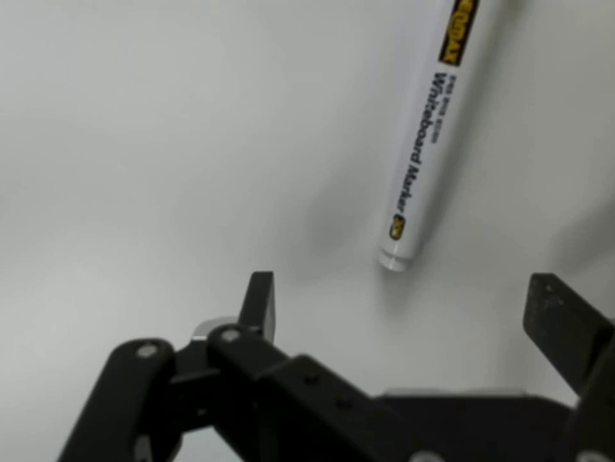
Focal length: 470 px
The extra depth of the surface at <141, 328> over the surface at <481, 106> is 6.0 cm.
In camera coordinates, the surface at <385, 184> has a depth of 16.0 cm.
The estimated depth of the surface at <20, 226> from the camera is 18.3 cm.
Comparing how far the surface at <139, 156> and the surface at <256, 371> are from the camera, the nearer is the surface at <256, 371>.
